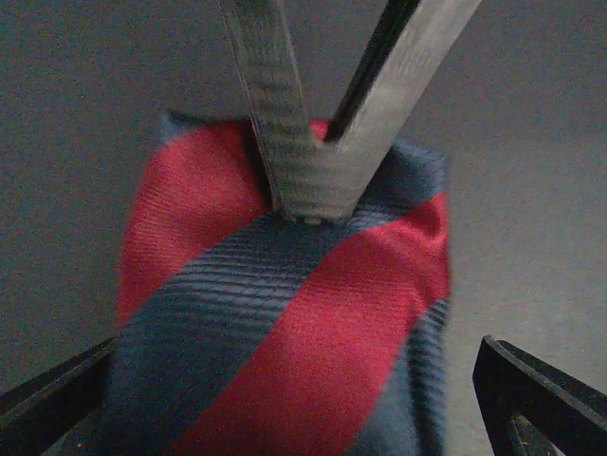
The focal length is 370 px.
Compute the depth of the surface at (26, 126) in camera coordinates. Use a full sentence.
Along the camera's viewing axis, the surface at (26, 126) is 16.1 cm out.

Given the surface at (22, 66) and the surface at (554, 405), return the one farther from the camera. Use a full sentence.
As for the surface at (22, 66) and the surface at (554, 405), the farther away is the surface at (22, 66).

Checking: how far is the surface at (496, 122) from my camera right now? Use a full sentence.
The surface at (496, 122) lies at roughly 15.8 cm from the camera.

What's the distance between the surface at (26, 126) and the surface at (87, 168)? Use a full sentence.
The distance from the surface at (26, 126) to the surface at (87, 168) is 3.8 cm.

